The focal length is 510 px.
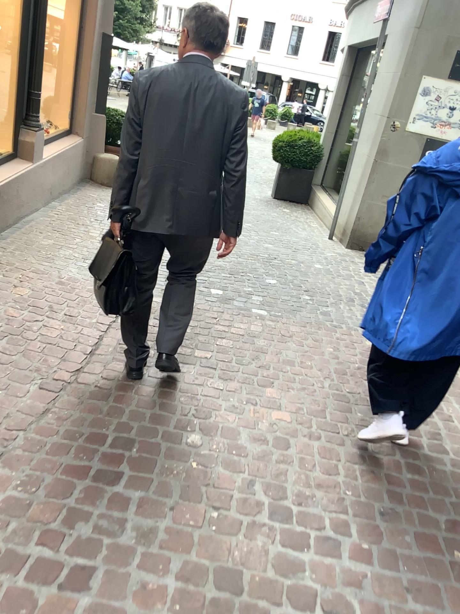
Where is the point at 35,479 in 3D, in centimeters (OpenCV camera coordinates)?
(-67, 62, 176)

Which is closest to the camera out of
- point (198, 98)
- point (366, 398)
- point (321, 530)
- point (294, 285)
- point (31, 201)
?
point (321, 530)

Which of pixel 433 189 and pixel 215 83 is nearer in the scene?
pixel 433 189

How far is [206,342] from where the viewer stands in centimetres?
309

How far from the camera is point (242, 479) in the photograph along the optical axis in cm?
194

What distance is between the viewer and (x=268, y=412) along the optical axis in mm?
2439

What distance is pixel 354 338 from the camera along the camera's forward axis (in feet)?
11.7

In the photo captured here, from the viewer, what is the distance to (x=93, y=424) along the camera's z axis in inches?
83.3

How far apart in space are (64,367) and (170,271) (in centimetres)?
72

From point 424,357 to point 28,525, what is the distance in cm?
144

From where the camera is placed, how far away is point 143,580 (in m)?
1.46

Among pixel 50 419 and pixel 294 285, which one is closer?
pixel 50 419

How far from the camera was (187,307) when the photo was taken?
7.80ft

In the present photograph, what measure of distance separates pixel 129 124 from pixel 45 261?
2.00 meters

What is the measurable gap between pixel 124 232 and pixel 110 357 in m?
0.77

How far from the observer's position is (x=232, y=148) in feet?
6.78

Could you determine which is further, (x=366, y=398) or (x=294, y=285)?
(x=294, y=285)

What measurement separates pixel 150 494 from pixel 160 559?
0.27 meters

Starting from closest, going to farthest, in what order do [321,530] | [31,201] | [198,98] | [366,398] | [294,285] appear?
[321,530] < [198,98] < [366,398] < [294,285] < [31,201]

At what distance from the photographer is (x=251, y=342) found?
10.5 feet

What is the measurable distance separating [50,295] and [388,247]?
6.95ft

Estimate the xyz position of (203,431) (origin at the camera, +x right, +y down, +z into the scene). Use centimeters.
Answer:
(-11, 57, 220)

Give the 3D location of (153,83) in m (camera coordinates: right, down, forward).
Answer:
(-0.30, -0.85, 2.00)
